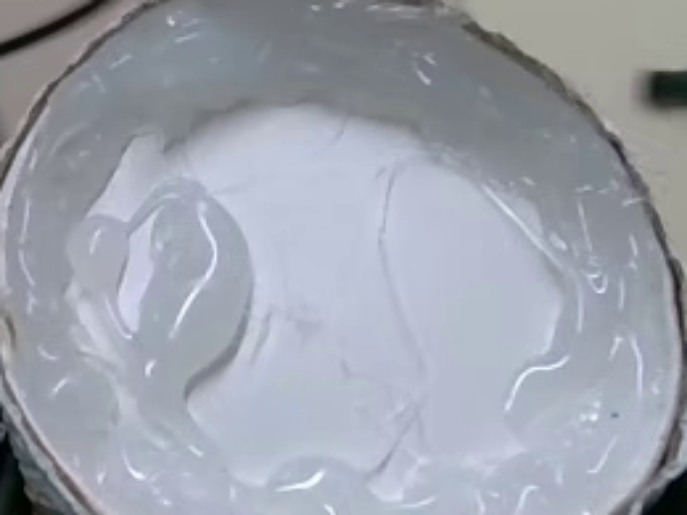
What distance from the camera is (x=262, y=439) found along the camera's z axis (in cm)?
7.2

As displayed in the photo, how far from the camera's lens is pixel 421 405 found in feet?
0.249

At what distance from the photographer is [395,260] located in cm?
8.2

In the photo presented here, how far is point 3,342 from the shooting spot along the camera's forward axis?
6.8 centimetres

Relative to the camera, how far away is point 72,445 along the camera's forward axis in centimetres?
6.5

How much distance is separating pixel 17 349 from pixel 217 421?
15mm

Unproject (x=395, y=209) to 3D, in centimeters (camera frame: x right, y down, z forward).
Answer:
(0.4, -0.4, 8.4)

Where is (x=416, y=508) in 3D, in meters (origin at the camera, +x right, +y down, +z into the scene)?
(0.005, 0.017, 0.070)

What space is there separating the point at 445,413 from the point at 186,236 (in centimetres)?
2.3

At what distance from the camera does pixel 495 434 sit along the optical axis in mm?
75

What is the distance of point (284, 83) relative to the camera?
0.087m

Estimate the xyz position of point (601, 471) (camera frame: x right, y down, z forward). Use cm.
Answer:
(1.7, 1.5, 7.2)

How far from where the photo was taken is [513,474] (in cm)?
7.2

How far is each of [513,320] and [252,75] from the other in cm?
2.9

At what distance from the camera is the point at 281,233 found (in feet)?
0.265

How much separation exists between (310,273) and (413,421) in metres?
0.014

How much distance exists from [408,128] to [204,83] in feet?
0.056

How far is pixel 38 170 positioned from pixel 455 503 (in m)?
0.038
